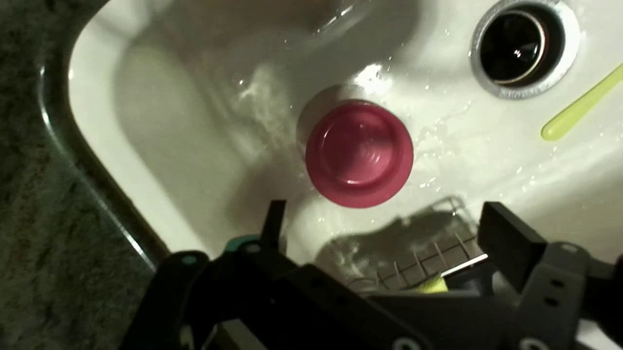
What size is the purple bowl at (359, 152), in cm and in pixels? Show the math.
True size ≈ 12.3 cm
Edge pixels: (313, 128), (405, 183)
Size in the image = √((405 − 313)² + (183 − 128)²) = 107 px
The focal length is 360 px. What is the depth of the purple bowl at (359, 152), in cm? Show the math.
Depth = focal length × true size / size in the image = 360 × 12.3 / 107 = 41.4 cm
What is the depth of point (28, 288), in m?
0.283
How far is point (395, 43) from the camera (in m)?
0.407
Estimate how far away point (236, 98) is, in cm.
42.2
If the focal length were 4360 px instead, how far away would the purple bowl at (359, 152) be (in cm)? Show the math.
Depth = focal length × true size / size in the image = 4360 × 12.3 / 107 = 501.2 cm
